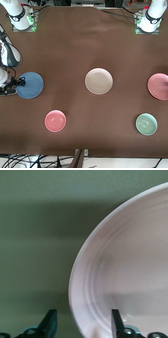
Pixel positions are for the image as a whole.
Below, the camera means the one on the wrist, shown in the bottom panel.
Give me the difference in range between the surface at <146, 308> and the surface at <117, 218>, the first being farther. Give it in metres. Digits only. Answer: 0.030
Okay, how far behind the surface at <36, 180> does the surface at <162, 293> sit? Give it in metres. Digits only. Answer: 0.027
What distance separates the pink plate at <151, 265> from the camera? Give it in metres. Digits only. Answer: 0.144
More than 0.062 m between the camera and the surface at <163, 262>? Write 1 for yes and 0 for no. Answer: 1
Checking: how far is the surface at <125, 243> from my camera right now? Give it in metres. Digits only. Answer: 0.140
